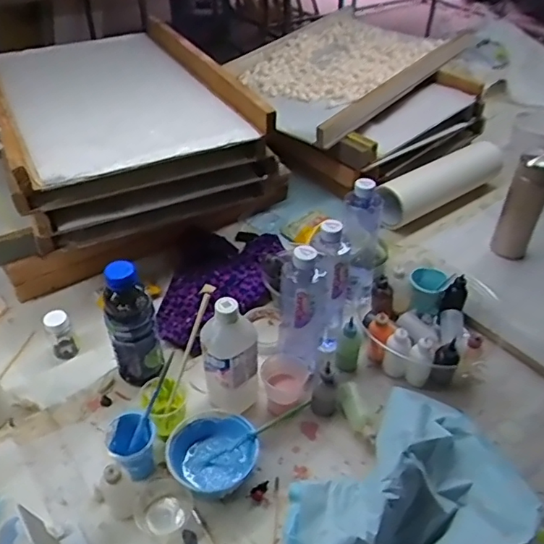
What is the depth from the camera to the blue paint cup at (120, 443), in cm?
71.3
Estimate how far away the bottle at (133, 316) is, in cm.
78.8
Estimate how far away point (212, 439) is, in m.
0.69
